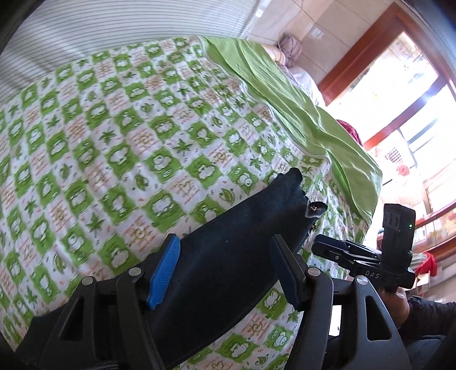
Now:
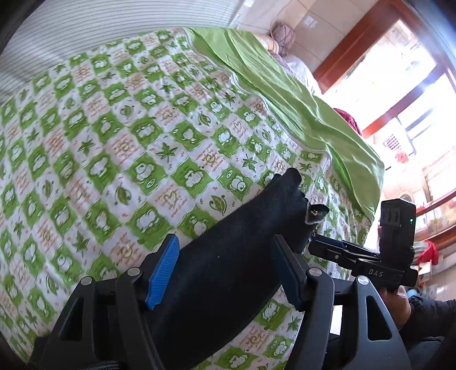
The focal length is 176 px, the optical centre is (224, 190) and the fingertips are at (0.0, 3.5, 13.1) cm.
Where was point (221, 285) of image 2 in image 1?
[227, 269]
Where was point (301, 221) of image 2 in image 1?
[302, 215]
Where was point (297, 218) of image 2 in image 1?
[298, 213]
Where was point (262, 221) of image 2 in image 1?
[267, 211]
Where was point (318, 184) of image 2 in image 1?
[317, 186]
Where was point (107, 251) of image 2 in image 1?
[120, 232]
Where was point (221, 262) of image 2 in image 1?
[228, 246]
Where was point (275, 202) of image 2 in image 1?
[278, 197]
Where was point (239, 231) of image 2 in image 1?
[246, 219]
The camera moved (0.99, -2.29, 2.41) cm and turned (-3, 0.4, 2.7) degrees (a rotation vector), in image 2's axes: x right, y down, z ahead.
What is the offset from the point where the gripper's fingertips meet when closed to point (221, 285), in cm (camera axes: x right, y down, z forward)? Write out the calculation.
Match in image 1: (227, 269)
Lens distortion: too large to triangulate
Depth ~ 17.8 cm
Right of the camera ~ -0.4 cm
Down from the camera ~ 10.6 cm
From the fingertips = (right, down, depth) - fingertips = (-0.4, 10.6, 17.8) - (0.0, 3.5, 13.1) = (-0.4, 7.1, 4.7) cm
Between the fingers? no
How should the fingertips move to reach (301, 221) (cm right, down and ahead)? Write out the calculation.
Match in image 1: (302, 215)
Lens distortion: small
Corrected for the turn = (302, 215) rotated by (3, -0.4, -2.7) degrees = (301, 202)
Shift in y = 202 - 221 = -19 px
Pixels from centre = 202 - 190 = 12 px
Depth = (focal length * move down - pixels from centre * move ahead) / shift = (176 * (-2.29) - 12 * 2.41) / (-19) = (-403.04 - 28.92) / (-19) = -431.96 / (-19) = 22.7 cm
Right of the camera ~ 10.8 cm
Down from the camera ~ 4.3 cm
From the fingertips = (right, down, depth) - fingertips = (10.8, 4.3, 22.7) - (0.0, 3.5, 13.1) = (10.8, 0.8, 9.6) cm
Between the fingers? no
